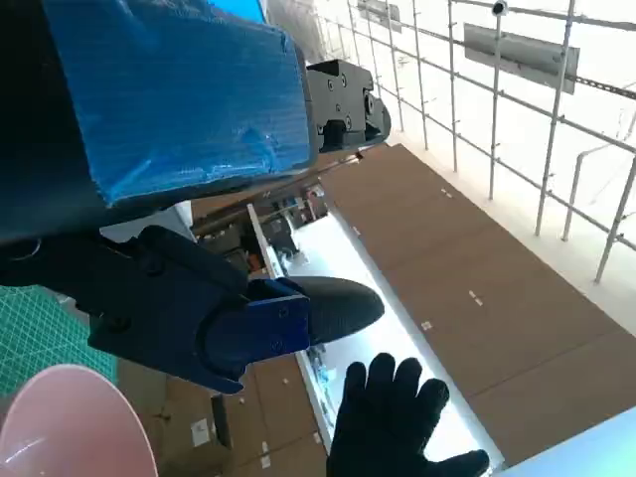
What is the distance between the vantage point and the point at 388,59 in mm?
4555

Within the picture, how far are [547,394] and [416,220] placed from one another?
152.2 cm

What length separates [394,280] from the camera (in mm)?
2601

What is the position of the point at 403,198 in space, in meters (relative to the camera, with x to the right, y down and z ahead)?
(0.727, -0.356, 3.255)

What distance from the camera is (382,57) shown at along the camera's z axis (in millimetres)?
4645

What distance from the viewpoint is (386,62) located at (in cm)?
461.0

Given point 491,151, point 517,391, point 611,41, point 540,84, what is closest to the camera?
point 517,391

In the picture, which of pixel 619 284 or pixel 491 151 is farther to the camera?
pixel 491 151

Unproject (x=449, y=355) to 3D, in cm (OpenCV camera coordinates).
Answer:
(71.2, 61.3, 208.2)

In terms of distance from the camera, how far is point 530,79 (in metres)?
2.84

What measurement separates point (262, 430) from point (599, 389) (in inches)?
63.07

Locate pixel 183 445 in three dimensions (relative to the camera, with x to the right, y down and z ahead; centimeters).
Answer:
(-62.3, 95.6, 180.5)

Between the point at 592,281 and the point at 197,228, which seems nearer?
the point at 592,281

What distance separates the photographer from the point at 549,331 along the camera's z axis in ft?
6.57

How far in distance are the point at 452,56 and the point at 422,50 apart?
593 mm

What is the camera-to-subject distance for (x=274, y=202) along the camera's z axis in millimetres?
4360

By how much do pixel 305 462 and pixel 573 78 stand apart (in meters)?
2.84

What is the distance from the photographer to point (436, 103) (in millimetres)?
4020

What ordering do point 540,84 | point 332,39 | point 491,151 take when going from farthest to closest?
point 332,39 > point 491,151 > point 540,84

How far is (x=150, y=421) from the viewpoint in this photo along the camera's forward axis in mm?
1879

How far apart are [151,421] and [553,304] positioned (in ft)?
7.14

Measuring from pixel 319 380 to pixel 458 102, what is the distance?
2912 mm

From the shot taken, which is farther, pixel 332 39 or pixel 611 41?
pixel 332 39
